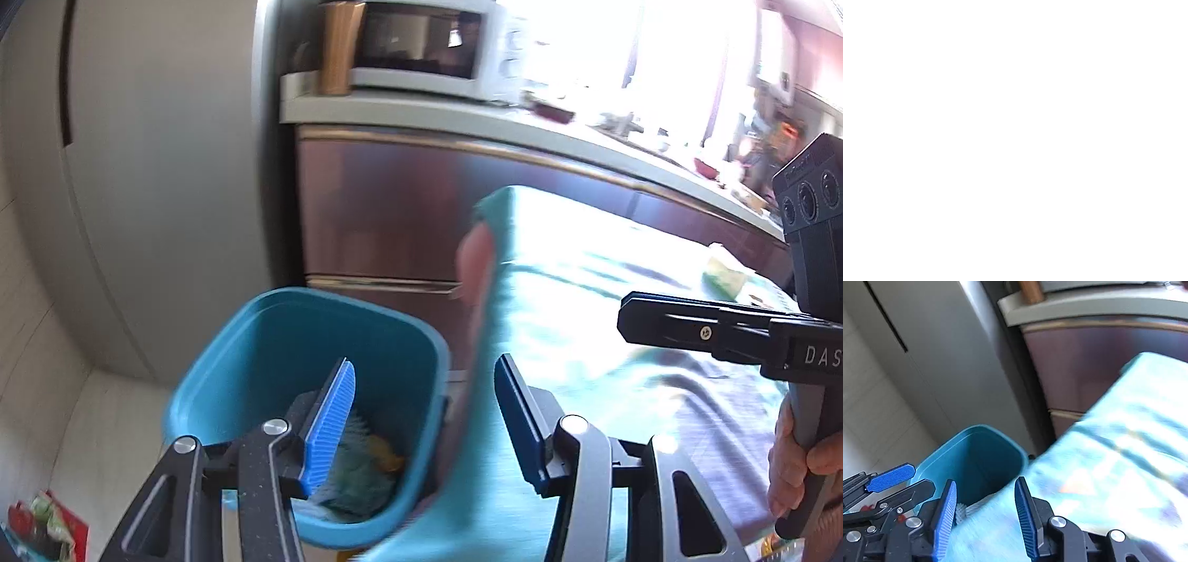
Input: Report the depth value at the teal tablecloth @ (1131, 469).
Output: 17.4 centimeters
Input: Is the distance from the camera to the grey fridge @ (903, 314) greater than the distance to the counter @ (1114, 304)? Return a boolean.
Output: true
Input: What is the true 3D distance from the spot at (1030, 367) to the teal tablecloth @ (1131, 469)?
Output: 58.7 centimeters
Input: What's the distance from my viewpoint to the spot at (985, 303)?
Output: 51.5 centimeters
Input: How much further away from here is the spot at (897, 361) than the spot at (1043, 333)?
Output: 34.3 centimeters
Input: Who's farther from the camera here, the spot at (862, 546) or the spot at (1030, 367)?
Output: the spot at (1030, 367)
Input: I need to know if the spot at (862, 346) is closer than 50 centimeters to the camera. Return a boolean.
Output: false
